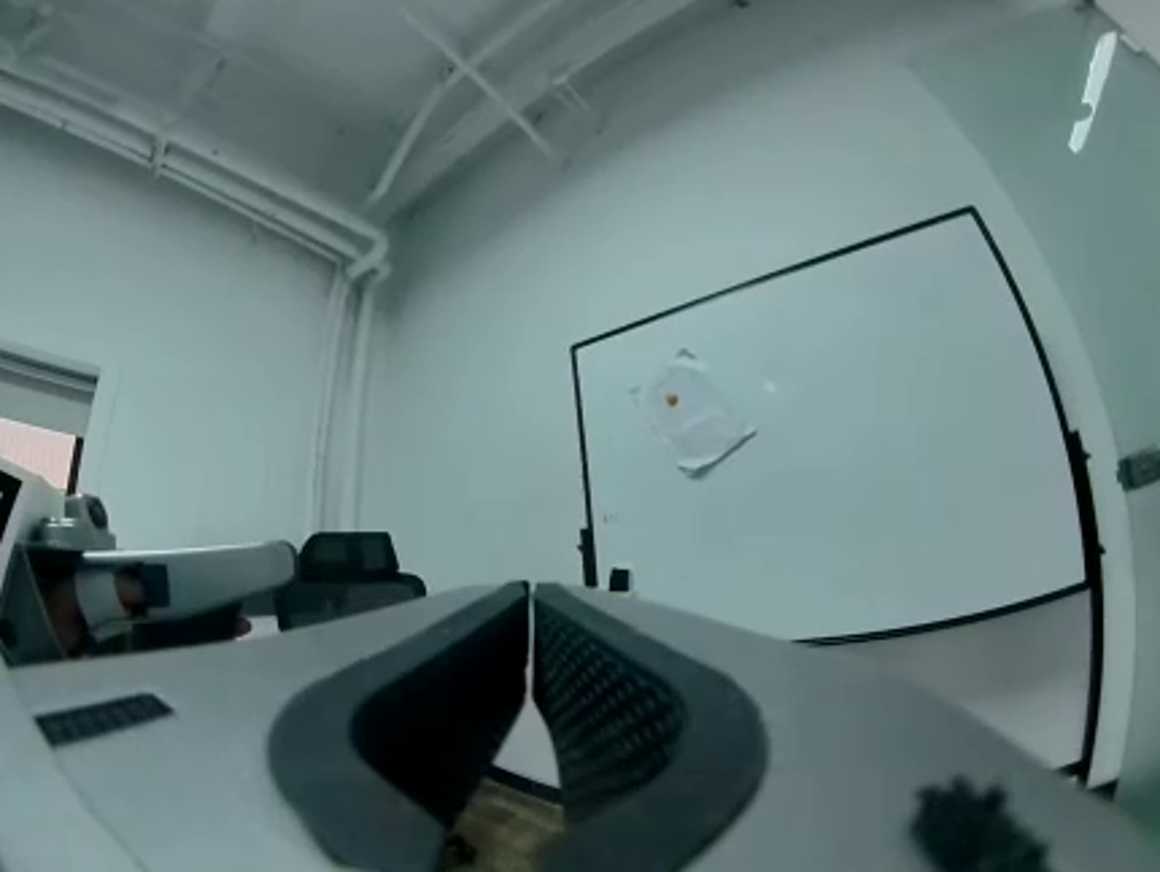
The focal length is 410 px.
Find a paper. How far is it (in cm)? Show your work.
Pixel: (683, 406)
Edges: (657, 372), (724, 457)
Span in the image = sqrt((724 - 657)^2 + (457 - 372)^2) = 108 px
Physical span: about 29.2 cm
Depth = focal length * physical span / span in the image = 410 * 29.2 / 108 = 110.9 cm
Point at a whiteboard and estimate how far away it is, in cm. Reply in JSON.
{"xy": [899, 489], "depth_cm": 69.5}
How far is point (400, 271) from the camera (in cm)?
292.7
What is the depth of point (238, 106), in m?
1.96
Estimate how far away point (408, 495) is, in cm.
219.0
